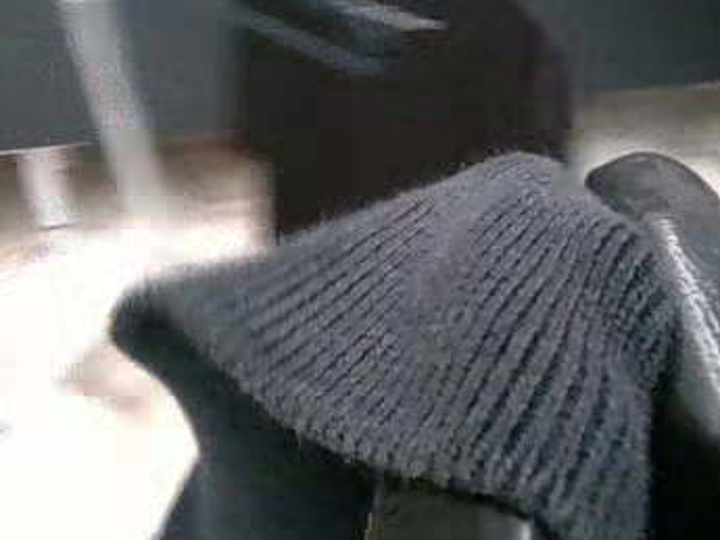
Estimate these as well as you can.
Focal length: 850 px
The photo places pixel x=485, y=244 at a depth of 6.5cm.
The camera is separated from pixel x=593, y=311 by 6.2cm.
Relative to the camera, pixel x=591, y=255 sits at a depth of 6.3cm.
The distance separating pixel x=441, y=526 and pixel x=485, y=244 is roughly 2.3cm.
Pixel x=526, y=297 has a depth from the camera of 6.2cm.
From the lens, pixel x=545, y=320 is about 6.1cm away.
